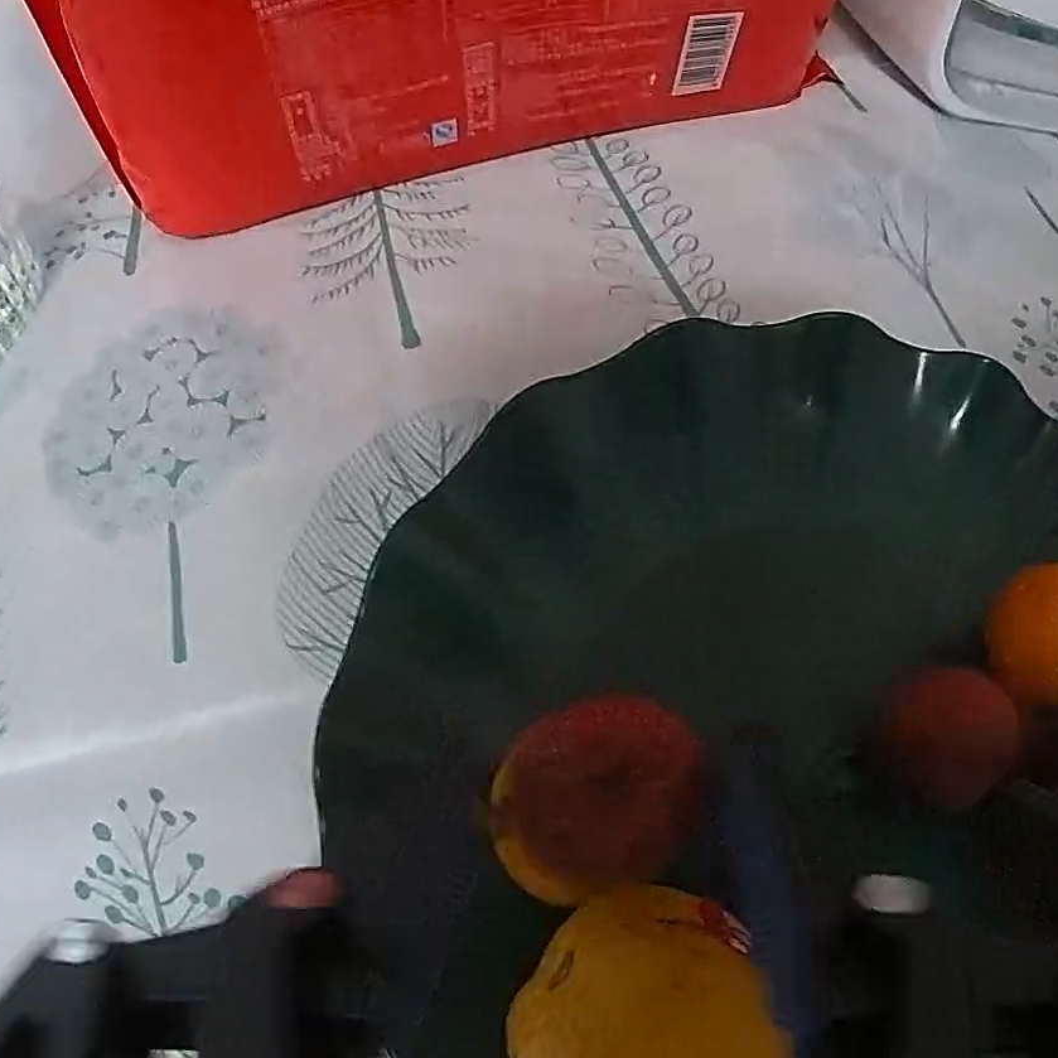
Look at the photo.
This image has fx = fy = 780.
**Question:** The red bumpy fruit at pixel 950,732 or the yellow fruit at pixel 647,1022: which one is nearer the camera?
**Answer:** The yellow fruit.

**Question:** In the real world, how wide is the dark red fruit at pixel 609,795?
**Answer:** 31mm.

**Question:** What's the as-the-crow-flies distance from the dark green wavy plate at pixel 716,479 to the yellow fruit at pixel 647,1022?
**Answer:** 131mm.

**Question:** How far back from the lens is the dark red fruit at pixel 609,795?
**Answer:** 106mm.

